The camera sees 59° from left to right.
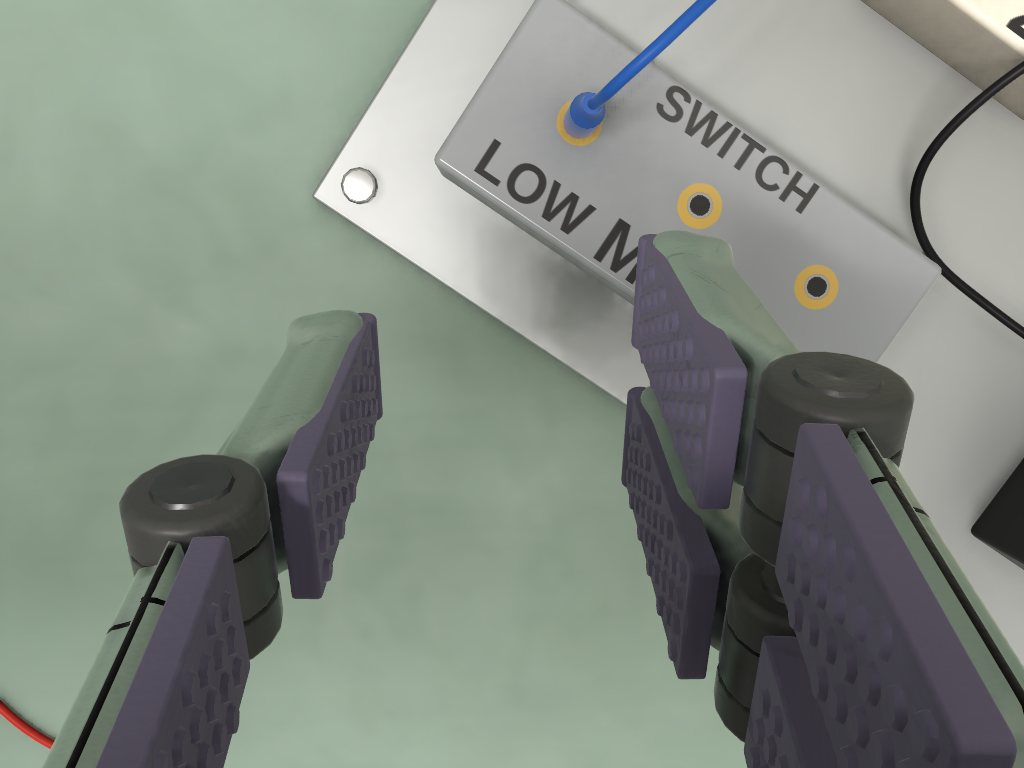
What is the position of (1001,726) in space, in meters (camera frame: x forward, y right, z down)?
(0.052, 0.028, 0.020)

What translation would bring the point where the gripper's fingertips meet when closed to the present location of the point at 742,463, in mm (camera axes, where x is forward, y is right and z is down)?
(-24, 28, 5)

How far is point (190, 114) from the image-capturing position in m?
0.250

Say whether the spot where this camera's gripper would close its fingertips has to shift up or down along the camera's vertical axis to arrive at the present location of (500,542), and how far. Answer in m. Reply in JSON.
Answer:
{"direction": "down", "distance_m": 0.042}

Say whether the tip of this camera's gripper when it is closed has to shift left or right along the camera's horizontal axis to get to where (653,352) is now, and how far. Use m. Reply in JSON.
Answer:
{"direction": "right", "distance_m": 0.021}

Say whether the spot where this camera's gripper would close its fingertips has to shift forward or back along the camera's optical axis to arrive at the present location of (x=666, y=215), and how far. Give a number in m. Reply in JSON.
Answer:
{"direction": "forward", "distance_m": 0.092}

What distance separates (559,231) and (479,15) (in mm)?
69

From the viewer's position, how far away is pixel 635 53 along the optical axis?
0.218 meters

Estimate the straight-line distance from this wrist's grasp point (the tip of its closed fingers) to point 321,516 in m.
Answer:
0.035

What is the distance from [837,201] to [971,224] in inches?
2.30

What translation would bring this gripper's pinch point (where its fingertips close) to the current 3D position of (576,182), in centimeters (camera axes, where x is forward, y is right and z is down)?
(9.1, 1.7, -5.4)

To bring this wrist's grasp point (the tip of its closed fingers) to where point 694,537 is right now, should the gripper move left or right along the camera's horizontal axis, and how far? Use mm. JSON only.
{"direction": "right", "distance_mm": 24}

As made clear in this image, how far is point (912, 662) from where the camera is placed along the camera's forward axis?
0.189 ft

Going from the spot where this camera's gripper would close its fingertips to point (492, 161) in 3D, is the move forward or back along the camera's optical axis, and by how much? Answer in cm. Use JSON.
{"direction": "forward", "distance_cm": 9.0}

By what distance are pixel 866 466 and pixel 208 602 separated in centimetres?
6.0

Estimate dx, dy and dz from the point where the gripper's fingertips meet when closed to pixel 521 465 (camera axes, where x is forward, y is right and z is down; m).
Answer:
(0.135, 0.004, 0.019)

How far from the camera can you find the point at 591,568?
27.0cm

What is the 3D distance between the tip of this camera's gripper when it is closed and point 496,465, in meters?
0.136

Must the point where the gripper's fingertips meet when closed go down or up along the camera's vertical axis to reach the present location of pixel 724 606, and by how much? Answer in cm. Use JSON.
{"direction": "down", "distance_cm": 2.4}

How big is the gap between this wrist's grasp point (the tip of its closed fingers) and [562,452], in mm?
136
